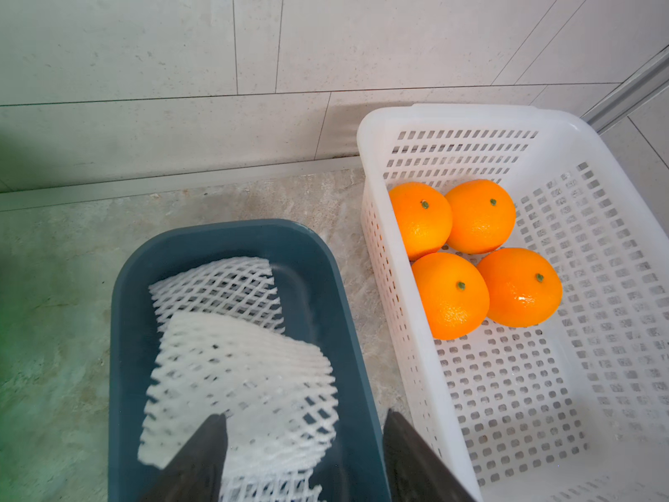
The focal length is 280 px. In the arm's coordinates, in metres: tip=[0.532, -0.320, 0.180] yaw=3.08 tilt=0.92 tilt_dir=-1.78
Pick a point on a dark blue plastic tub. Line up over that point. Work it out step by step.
Dark blue plastic tub: at (349, 473)
Spot straight below the gripper: (281, 410)
Offset right in the picture ≈ 0.063 m
Offset up in the picture ≈ -0.044 m
Picture right, in the arm's axes = (cos(yaw), sin(yaw)) = (cos(3.08), sin(3.08)) = (-0.998, 0.062)
Picture up, in the arm's axes = (-sin(yaw), cos(yaw)) = (-0.062, -0.998)
Move = offset right × picture right + offset up × picture up = 0.063 × (-0.998, 0.062) + (-0.044) × (-0.062, -0.998) = (-0.060, 0.048) m
New position = tip + move = (0.532, -0.320) + (-0.060, 0.048) = (0.472, -0.272) m
Distance to move = √((-0.060)² + 0.048²) = 0.077 m
Lined up to begin with (within 0.02 m)? 0.077 ≥ 0.02, so no
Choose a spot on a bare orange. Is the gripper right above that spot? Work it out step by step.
Bare orange: at (422, 208)
Spot straight below the gripper: (281, 410)
Offset right in the picture ≈ 0.128 m
Offset up in the picture ≈ 0.158 m
Picture right, in the arm's axes = (cos(yaw), sin(yaw)) = (cos(3.08), sin(3.08)) = (-0.998, 0.062)
Picture up, in the arm's axes = (-sin(yaw), cos(yaw)) = (-0.062, -0.998)
Move = offset right × picture right + offset up × picture up = 0.128 × (-0.998, 0.062) + 0.158 × (-0.062, -0.998) = (-0.138, -0.150) m
New position = tip + move = (0.532, -0.320) + (-0.138, -0.150) = (0.394, -0.470) m
Distance to move = √((-0.138)² + (-0.150)²) = 0.204 m
Lined up (within 0.02 m)? 0.204 ≥ 0.02, so no
